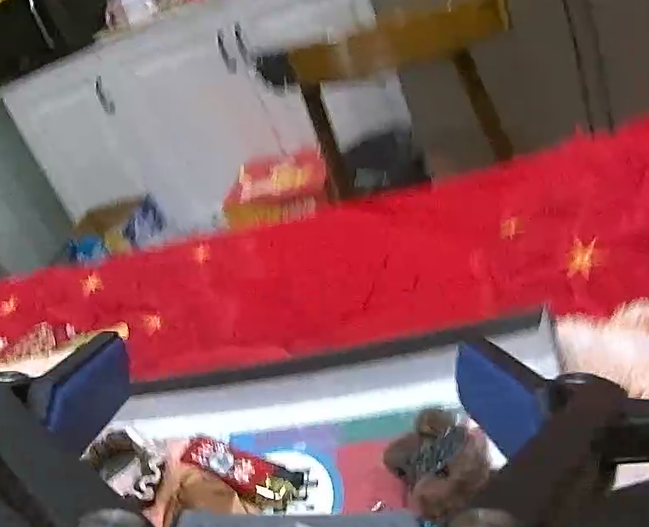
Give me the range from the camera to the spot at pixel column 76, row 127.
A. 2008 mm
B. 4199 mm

A. 2008 mm

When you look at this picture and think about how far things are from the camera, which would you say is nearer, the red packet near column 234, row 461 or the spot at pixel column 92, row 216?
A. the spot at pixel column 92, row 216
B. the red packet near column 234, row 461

B. the red packet near column 234, row 461

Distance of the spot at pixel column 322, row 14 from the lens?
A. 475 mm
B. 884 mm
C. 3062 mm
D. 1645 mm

D. 1645 mm

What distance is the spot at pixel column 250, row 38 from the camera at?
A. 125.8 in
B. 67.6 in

B. 67.6 in

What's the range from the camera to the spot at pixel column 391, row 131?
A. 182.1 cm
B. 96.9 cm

A. 182.1 cm

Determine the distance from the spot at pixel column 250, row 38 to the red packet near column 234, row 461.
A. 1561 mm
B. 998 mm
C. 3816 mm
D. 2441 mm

A. 1561 mm

